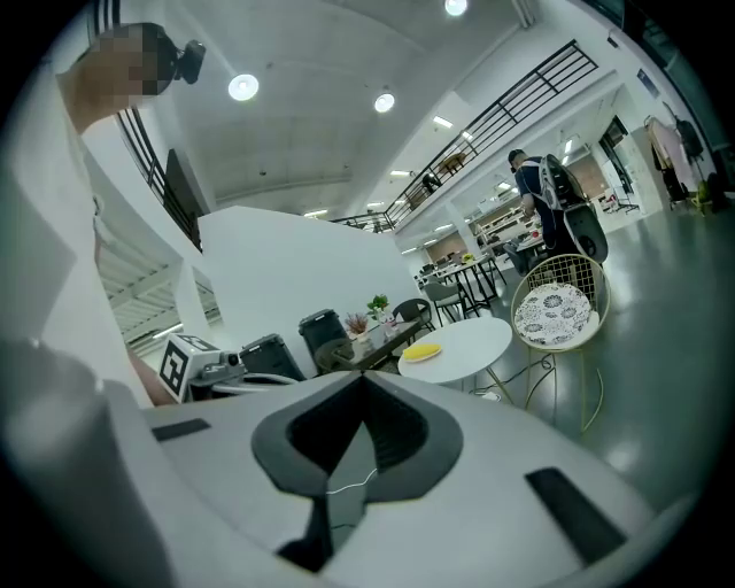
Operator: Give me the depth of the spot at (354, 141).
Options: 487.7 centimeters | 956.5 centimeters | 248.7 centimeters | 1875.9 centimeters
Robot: 487.7 centimeters
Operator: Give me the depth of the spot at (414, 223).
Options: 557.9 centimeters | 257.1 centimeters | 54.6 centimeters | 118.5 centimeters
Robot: 557.9 centimeters
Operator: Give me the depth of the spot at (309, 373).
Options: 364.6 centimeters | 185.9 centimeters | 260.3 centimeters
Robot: 260.3 centimeters
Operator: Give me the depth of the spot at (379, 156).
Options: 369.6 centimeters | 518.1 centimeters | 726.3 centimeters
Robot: 518.1 centimeters
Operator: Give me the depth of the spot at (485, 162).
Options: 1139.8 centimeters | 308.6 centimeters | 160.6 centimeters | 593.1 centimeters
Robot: 308.6 centimeters
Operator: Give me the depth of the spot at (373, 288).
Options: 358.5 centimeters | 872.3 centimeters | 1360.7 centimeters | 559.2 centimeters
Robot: 358.5 centimeters
